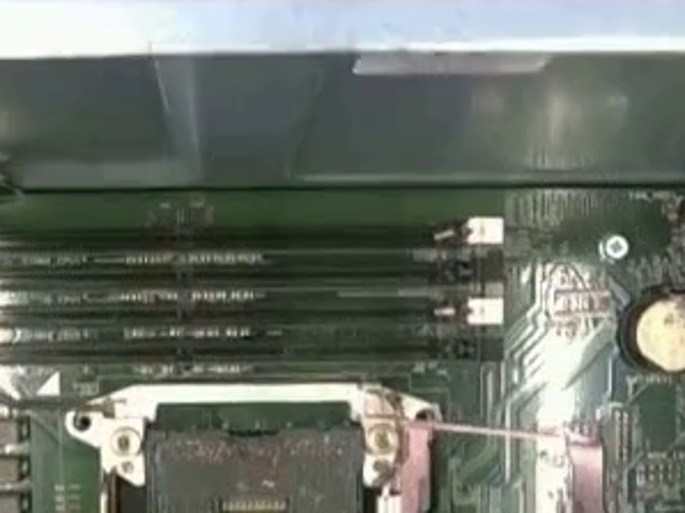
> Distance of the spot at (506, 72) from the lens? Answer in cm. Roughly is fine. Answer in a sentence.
That's 16 centimetres.
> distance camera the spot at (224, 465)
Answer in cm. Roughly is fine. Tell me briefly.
24 centimetres.
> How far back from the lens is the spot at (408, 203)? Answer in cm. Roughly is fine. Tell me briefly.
Depth: 26 centimetres.
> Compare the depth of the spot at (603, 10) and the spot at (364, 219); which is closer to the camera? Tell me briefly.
Going with the spot at (603, 10).
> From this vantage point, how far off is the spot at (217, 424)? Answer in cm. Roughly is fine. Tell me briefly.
Roughly 25 centimetres from the viewpoint.
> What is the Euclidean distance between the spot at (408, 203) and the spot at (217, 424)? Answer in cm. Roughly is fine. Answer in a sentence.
I'd say 8 centimetres.
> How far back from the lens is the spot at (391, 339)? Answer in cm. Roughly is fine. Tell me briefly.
Depth: 25 centimetres.
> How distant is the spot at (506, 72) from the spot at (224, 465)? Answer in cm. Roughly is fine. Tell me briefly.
Around 14 centimetres.
